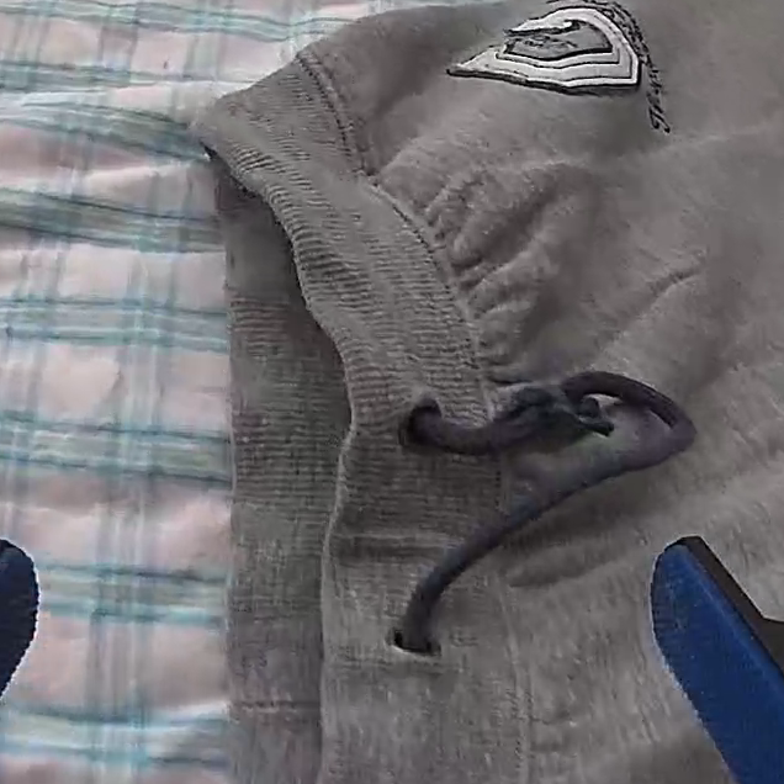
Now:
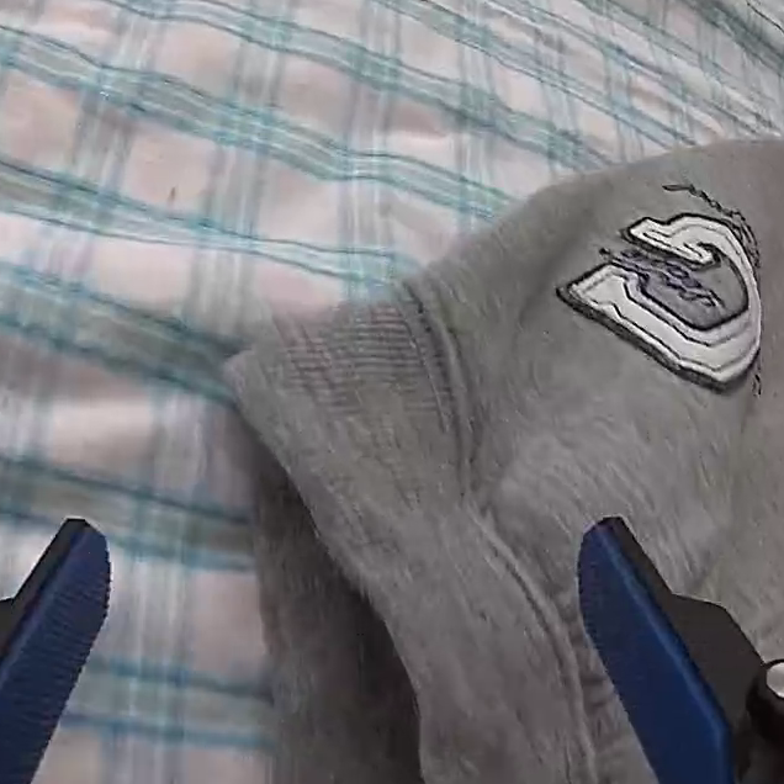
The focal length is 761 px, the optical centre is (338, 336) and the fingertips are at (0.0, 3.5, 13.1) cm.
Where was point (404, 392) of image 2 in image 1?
[298, 108]
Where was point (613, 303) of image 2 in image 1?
[483, 63]
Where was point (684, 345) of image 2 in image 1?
[534, 70]
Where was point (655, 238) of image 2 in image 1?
[529, 26]
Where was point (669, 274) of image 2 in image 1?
[533, 40]
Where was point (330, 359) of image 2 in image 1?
[248, 98]
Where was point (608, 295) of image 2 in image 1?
[481, 60]
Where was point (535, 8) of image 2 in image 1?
out of view
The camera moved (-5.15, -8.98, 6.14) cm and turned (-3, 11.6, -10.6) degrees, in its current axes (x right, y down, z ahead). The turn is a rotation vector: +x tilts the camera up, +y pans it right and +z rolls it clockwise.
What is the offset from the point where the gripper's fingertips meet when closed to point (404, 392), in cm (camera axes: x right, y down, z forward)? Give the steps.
In image 1: (298, 108)
Lens distortion: small
With the camera's turn undone = (298, 108) rotated by (3, -11.6, 10.6) degrees = (188, 39)
Parallax in y = 39 − 392 = -353 px
Pixels from centre = 39 − 336 = -297 px
Depth = (focal length × move down − pixels from centre × move ahead) / parallax = (761 × (-8.98) − (-297) × 6.14) / (-353) = (-6833.78 − (-1823.58)) / (-353) = -5010.2 / (-353) = 14.2 cm
Right of the camera = (x − centre x) × depth / focal length = (404 − 338) × 14.2 / 761 = 1.2 cm
Down from the camera = (y − centre y) × depth / focal length = (392 − 336) × 14.2 / 761 = 1.0 cm
Offset = (right, down, depth) − fingertips = (1.2, 1.0, 14.2) − (0.0, 3.5, 13.1) = (1.2, -2.5, 1.1) cm
Between the fingers? no
